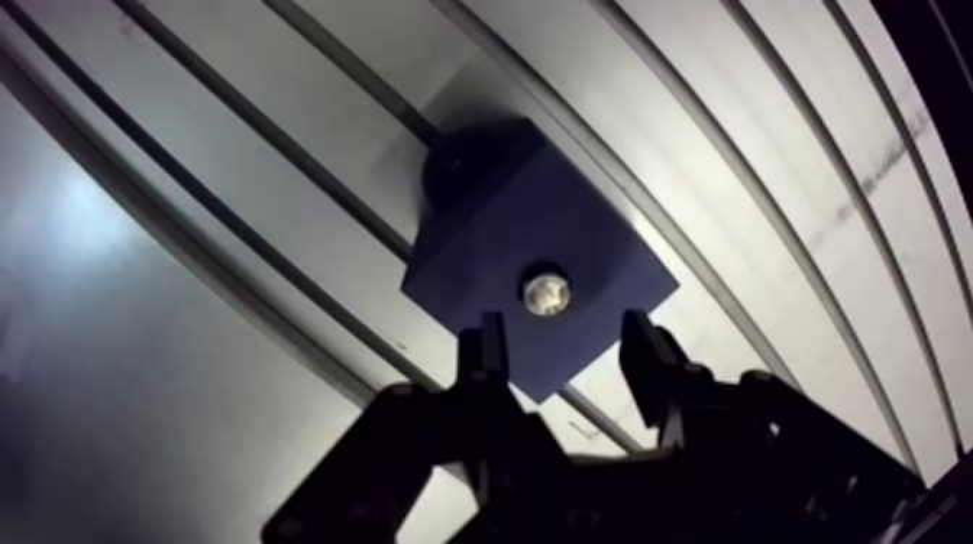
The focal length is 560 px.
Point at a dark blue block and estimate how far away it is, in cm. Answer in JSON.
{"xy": [521, 214], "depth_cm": 19.0}
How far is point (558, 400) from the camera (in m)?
0.30
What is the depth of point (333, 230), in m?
0.27
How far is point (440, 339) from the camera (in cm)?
28.9
